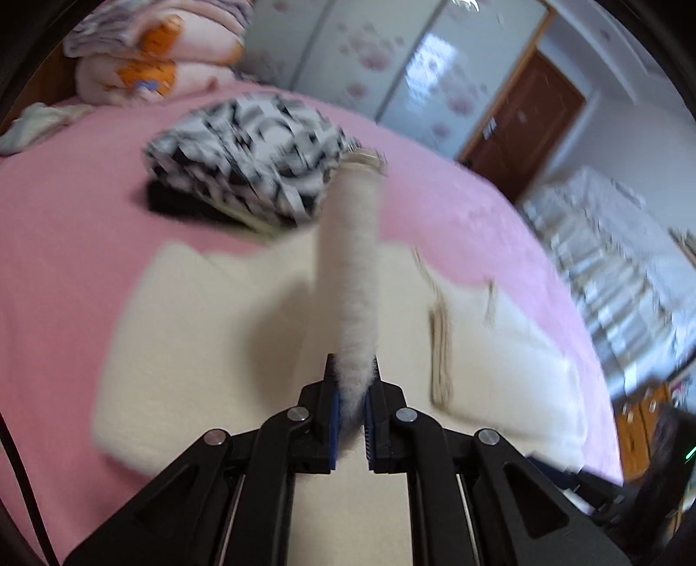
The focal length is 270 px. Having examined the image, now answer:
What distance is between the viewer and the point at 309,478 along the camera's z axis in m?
0.14

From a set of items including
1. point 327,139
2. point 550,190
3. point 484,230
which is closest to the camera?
point 327,139

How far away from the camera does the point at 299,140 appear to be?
36.2cm

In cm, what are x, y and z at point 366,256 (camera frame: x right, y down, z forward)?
(0.9, -1.8, 12.3)

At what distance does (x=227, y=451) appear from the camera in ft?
0.19

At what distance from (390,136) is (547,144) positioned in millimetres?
2259

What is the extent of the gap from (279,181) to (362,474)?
0.937ft

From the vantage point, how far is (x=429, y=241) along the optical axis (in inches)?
17.63

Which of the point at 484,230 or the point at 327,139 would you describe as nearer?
the point at 327,139

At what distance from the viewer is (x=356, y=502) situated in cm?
14.1

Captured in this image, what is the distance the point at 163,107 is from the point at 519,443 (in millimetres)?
1032

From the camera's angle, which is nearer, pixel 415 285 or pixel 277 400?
pixel 277 400

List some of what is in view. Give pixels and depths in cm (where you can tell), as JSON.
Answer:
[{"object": "flowered wardrobe", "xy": [370, 57]}, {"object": "brown door", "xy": [527, 126], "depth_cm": 180.8}]

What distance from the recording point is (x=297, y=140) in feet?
1.19

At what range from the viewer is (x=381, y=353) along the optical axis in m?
0.23

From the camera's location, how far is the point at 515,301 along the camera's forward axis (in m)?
0.44

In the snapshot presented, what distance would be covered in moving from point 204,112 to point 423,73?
1.83 meters

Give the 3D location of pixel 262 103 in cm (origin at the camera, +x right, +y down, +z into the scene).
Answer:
(-13.7, -31.5, 34.4)
